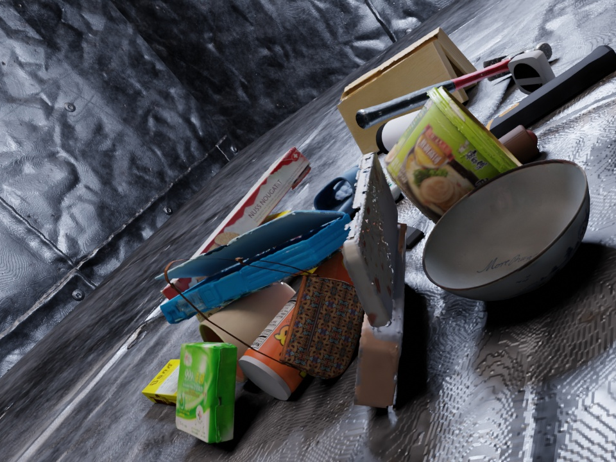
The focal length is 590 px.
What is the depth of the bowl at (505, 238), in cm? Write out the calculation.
Edge pixels: (426, 276), (587, 178)
Real size across the view ≈ 15.4 cm
Apparent size = √((587 - 426)² + (276 - 178)²) = 188 px
Depth = focal length · real size / apparent size = 590 · 15.4 / 188 = 48.3 cm
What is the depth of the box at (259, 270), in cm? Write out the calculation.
Edge pixels: (160, 306), (350, 218)
Real size across the view ≈ 23.4 cm
Apparent size = √((350 - 160)² + (306 - 218)²) = 209 px
Depth = focal length · real size / apparent size = 590 · 23.4 / 209 = 66.1 cm
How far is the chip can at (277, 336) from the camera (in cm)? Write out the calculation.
Edge pixels: (342, 256), (248, 380)
Real size across the view ≈ 16.8 cm
Apparent size = √((342 - 248)² + (380 - 256)²) = 156 px
Depth = focal length · real size / apparent size = 590 · 16.8 / 156 = 63.5 cm
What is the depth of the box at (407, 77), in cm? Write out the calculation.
Edge pixels: (349, 130), (453, 42)
Real size across the view ≈ 26.3 cm
Apparent size = √((453 - 349)² + (130 - 42)²) = 136 px
Depth = focal length · real size / apparent size = 590 · 26.3 / 136 = 114.1 cm
